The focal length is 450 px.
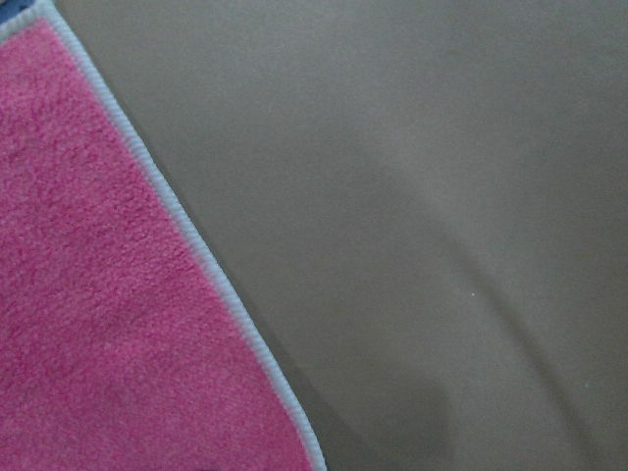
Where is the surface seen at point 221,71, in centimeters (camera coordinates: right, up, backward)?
(-3.8, 6.5, -18.2)

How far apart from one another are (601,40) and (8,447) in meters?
0.284

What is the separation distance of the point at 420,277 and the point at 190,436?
0.358ft

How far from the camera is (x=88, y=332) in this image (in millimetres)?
180

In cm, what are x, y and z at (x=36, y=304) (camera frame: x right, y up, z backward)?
(-11.1, -2.8, -18.0)

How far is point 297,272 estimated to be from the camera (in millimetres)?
179

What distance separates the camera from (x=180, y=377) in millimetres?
178

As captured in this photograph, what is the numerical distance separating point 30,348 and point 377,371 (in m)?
0.138

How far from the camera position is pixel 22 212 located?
0.594ft

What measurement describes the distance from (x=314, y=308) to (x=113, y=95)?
0.387 feet

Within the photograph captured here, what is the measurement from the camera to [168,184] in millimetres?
181

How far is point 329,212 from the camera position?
179 mm

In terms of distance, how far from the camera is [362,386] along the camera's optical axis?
0.177 meters

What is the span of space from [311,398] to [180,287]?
0.068 meters

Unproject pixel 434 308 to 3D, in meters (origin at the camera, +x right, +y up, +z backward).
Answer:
(0.046, -0.029, -0.176)

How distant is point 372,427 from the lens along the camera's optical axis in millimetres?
176

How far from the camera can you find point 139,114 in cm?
18.3

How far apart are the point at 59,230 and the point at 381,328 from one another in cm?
13.3
